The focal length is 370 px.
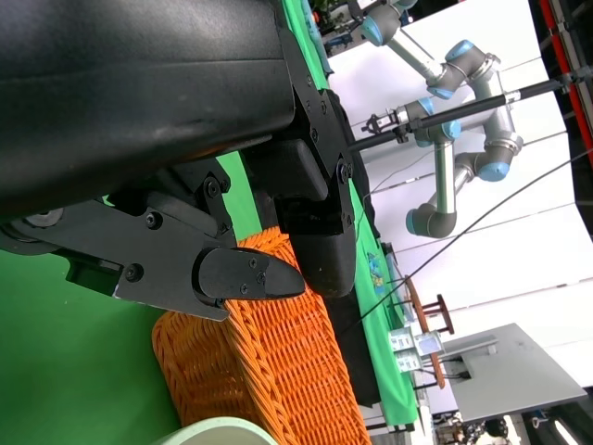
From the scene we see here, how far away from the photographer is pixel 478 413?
44.19 inches

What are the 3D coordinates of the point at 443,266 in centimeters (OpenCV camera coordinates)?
(79.7, 24.3, 204.6)

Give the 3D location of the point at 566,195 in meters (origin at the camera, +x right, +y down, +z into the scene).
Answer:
(1.388, -0.150, 1.879)

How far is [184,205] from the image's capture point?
0.342 feet

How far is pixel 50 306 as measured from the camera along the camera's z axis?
192 mm

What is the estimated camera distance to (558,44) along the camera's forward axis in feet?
12.495

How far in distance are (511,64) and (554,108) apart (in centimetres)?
30.1

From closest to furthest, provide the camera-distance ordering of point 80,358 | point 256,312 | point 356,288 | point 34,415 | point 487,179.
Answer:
point 34,415, point 80,358, point 256,312, point 356,288, point 487,179

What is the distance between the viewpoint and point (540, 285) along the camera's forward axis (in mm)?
1884

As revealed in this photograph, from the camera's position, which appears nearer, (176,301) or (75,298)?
(176,301)

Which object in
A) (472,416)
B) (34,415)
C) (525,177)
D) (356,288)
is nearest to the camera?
(34,415)

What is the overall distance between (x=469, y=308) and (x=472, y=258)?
0.278 metres

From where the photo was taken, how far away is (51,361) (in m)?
0.183

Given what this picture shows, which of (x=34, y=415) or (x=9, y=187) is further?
(x=34, y=415)

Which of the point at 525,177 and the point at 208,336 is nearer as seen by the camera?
the point at 208,336

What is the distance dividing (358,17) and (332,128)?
1.101m

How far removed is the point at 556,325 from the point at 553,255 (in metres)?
0.383

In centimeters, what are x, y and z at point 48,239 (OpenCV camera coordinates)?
(-4.9, 0.3, 6.9)

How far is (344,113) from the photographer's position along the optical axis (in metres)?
1.323

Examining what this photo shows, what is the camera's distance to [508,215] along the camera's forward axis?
195.6 cm

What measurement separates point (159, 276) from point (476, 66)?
1783 mm

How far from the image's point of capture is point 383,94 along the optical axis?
6.392 feet

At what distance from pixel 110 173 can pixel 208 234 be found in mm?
60
